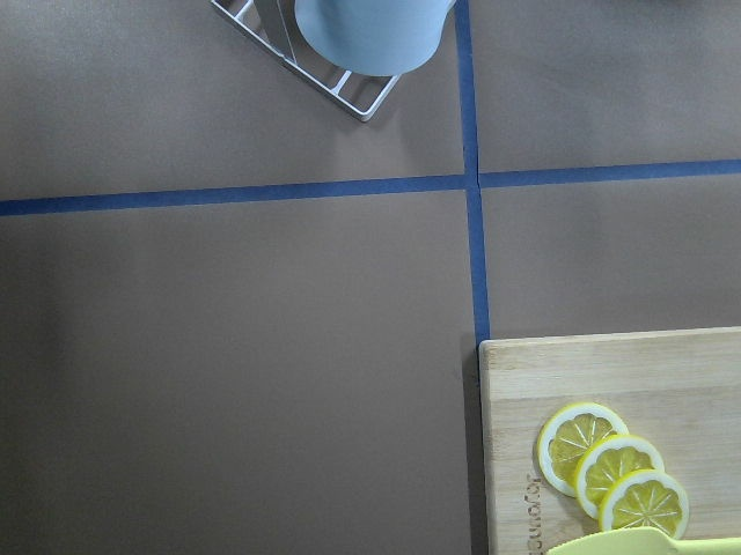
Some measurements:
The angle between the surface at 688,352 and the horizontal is 0°.
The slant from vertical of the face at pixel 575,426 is 89°.
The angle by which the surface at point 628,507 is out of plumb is 78°.
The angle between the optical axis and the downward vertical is 2°.
